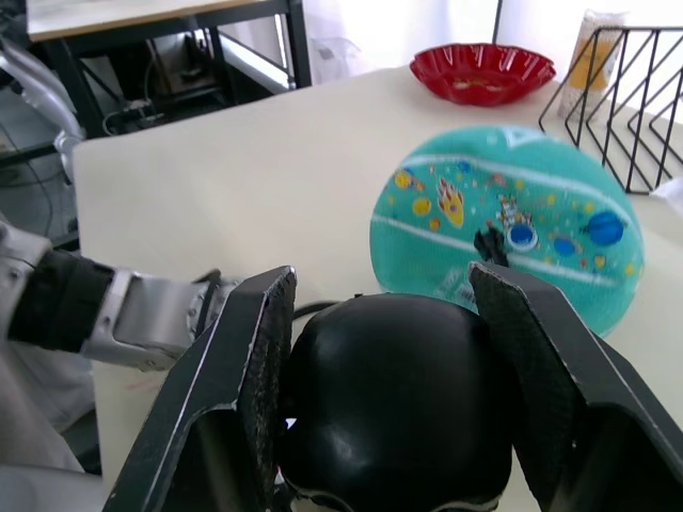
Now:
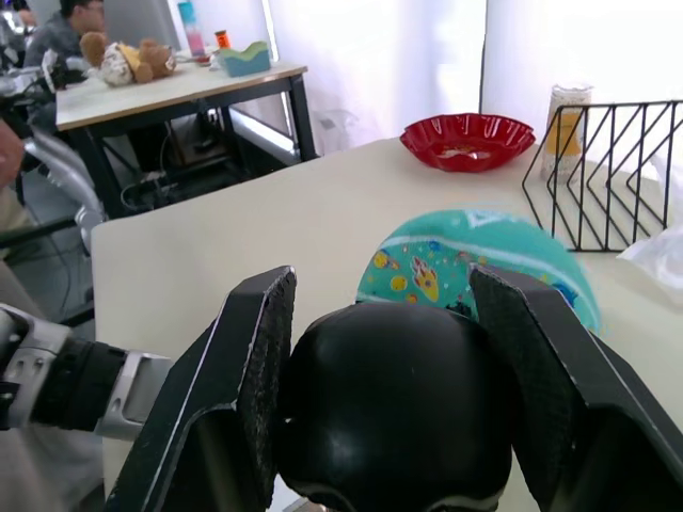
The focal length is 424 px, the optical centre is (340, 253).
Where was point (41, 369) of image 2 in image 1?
[16, 281]
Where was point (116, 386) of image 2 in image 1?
[104, 304]
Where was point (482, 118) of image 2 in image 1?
[498, 49]
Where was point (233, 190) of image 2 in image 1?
[227, 114]
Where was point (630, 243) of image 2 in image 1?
[653, 188]
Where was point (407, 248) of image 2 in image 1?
[433, 167]
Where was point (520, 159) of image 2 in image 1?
[537, 95]
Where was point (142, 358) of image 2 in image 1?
[132, 277]
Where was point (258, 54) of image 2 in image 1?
out of view
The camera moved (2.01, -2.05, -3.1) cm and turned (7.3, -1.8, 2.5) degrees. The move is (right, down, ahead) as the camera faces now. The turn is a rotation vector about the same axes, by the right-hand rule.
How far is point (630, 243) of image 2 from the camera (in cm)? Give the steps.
Match in image 1: (653, 188)
Lens distortion: small
Corrected for the turn = (653, 188) rotated by (-7.3, 1.8, -2.5) degrees = (668, 228)
Parallax in x = 668 - 630 = 38 px
Pixels from centre = 668 - 340 = 328 px
Depth = (focal length × move right - pixels from centre × move ahead) / parallax = (424 × 2.01 - 328 × (-3.1)) / 38 = (852.24 - (-1016.8)) / 38 = 1869.04 / 38 = 49.2 cm
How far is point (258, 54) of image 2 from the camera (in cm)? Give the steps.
Match in image 1: out of view, so can't triangulate
Depth ≈ 141.6 cm
